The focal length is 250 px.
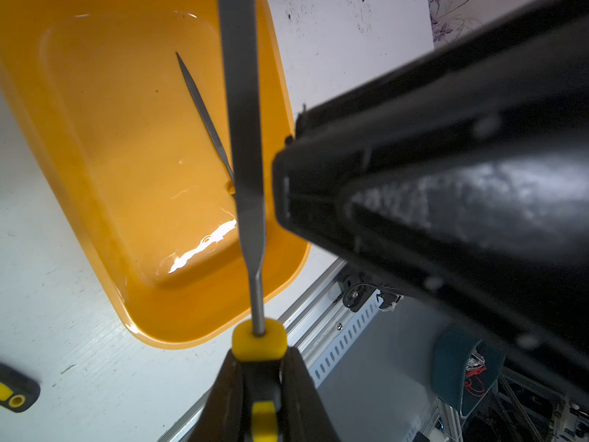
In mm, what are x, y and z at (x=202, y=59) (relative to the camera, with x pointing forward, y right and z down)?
(210, -82, -133)

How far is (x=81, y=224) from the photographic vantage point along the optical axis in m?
0.131

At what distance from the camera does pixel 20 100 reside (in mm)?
109

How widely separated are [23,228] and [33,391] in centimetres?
11.1

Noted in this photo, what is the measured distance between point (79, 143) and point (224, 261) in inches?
5.88

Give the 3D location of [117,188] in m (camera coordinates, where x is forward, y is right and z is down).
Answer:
(0.182, -0.141, -0.024)

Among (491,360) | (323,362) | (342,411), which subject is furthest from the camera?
(491,360)

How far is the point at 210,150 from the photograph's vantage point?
0.224 m

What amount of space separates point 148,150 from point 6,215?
100 millimetres

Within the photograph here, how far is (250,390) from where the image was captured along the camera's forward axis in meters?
0.075

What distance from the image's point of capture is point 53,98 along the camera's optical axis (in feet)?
0.495

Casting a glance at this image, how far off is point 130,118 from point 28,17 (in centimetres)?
7.2

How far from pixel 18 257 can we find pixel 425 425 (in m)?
0.808

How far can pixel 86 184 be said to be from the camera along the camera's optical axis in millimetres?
168

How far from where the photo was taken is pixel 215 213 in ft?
0.773

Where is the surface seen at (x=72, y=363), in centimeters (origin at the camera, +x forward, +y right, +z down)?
(18.2, -17.8, 10.8)

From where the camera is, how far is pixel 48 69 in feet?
0.485

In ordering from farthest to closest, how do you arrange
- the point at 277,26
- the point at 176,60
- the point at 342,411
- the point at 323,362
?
the point at 342,411 > the point at 323,362 > the point at 277,26 > the point at 176,60

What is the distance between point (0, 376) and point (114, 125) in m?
0.182

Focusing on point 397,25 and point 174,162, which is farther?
point 397,25

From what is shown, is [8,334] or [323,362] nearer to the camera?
[8,334]

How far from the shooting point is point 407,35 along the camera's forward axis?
396 millimetres
